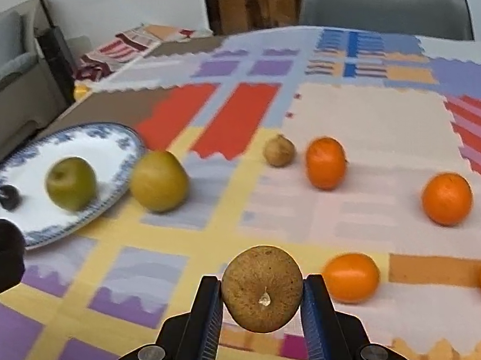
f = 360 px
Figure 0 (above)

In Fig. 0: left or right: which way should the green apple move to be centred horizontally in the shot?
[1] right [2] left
1

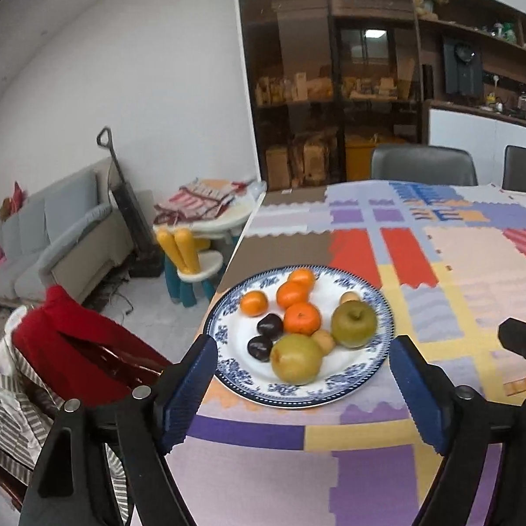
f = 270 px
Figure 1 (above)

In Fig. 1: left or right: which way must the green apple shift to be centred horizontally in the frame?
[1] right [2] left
2

